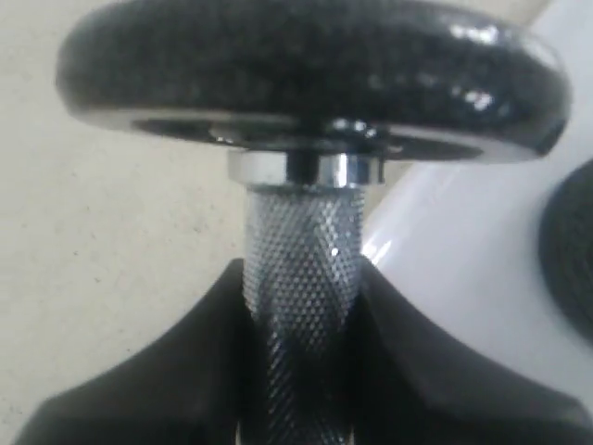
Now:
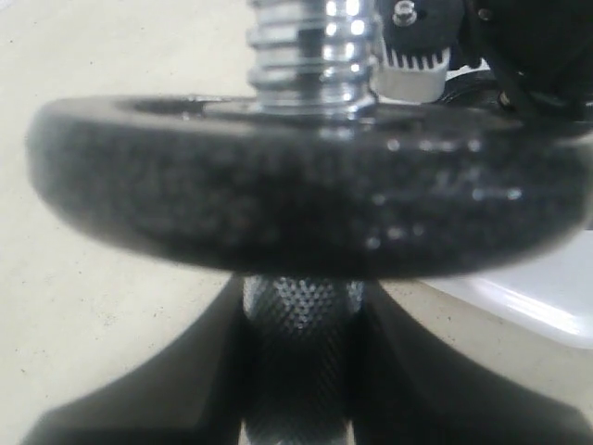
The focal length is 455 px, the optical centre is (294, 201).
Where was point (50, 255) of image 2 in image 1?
out of view
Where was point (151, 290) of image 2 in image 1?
[73, 370]
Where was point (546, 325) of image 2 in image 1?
out of view
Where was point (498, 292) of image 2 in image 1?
out of view
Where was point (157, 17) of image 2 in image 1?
out of view
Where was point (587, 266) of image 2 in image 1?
out of view
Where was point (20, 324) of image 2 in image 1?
out of view
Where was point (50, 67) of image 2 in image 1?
out of view
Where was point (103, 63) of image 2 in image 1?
out of view
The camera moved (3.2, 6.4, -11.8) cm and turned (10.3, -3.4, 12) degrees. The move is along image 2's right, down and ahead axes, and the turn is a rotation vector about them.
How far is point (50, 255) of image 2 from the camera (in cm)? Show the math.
Same point in image 1: out of view, so can't triangulate
Depth ~ 33.2 cm
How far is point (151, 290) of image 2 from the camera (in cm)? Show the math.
Same point in image 1: (73, 370)
Lens distortion: small
Without the rotation = (73, 370) rotated by (-10.3, 3.4, -12) degrees = (137, 509)
Shift in y = 509 - 290 = 219 px
Pixels from centre = 509 - 201 = 308 px
Depth = (focal length * move down - pixels from centre * move ahead) / shift = (455 * 6.4 - 308 * (-11.8)) / 219 = (2912 - (-3634.4)) / 219 = 6546.4 / 219 = 29.9 cm
